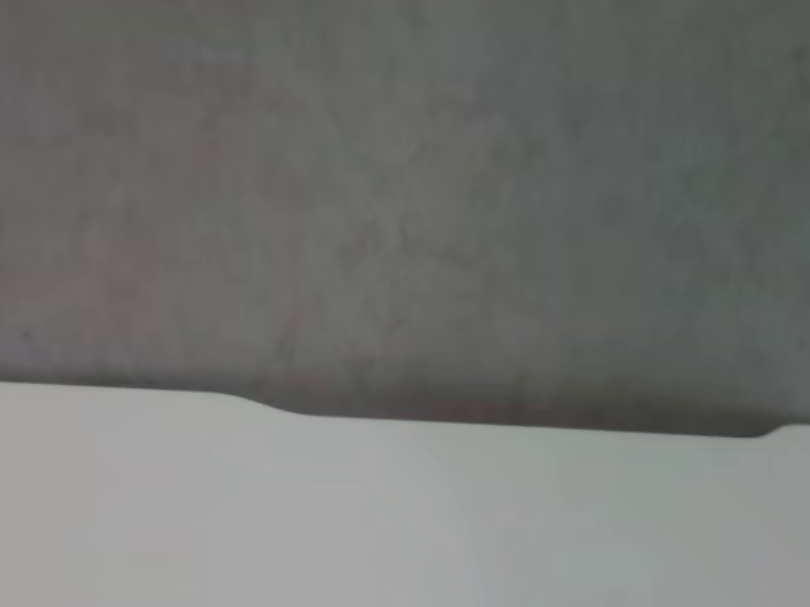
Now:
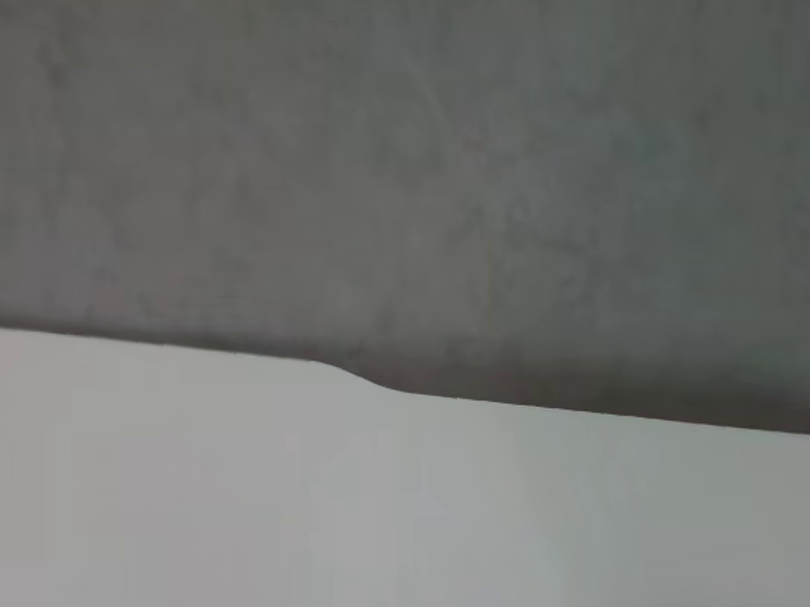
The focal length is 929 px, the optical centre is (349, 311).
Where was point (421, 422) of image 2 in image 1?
[329, 439]
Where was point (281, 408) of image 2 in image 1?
[183, 433]
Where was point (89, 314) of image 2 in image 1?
out of view
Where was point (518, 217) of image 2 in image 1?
[410, 230]
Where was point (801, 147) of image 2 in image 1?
[666, 150]
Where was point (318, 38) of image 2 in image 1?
[201, 55]
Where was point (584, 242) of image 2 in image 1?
[475, 253]
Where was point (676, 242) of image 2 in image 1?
[561, 249]
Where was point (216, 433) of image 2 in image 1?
[113, 457]
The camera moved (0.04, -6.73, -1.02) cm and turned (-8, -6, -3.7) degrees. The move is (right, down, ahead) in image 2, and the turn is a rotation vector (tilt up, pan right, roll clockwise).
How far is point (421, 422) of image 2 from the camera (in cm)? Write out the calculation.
Match in image 1: (329, 439)
Lens distortion: small
Without the rotation = (329, 439) rotated by (8, 6, 3.7) degrees = (422, 310)
Shift in y = 310 − 422 = -112 px
Pixels from centre = 310 − 311 = -1 px
Depth = (focal length × move down − pixels from centre × move ahead) ÷ shift = (929 × (-6.73) − (-1) × (-1.02)) ÷ (-112) = (-6252.17 − 1.02) ÷ (-112) = -6253.19 ÷ (-112) = 55.8 cm
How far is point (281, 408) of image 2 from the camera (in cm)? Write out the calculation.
Match in image 1: (183, 433)
Lens distortion: small
Without the rotation = (183, 433) rotated by (8, 6, 3.7) degrees = (280, 294)
Shift in y = 294 − 408 = -114 px
Pixels from centre = 294 − 311 = -17 px
Depth = (focal length × move down − pixels from centre × move ahead) ÷ shift = (929 × (-6.73) − (-17) × (-1.02)) ÷ (-114) = (-6252.17 − 17.34) ÷ (-114) = -6269.51 ÷ (-114) = 55.0 cm
